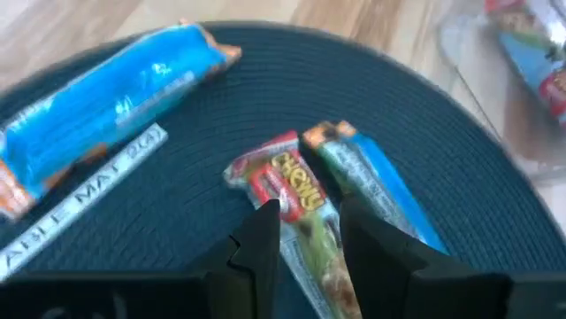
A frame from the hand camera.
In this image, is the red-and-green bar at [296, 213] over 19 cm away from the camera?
No
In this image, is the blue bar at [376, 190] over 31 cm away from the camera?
No
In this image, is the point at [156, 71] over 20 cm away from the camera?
No
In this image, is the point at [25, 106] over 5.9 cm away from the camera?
Yes
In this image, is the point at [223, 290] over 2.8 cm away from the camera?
Yes
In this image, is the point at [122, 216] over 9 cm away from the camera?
Yes
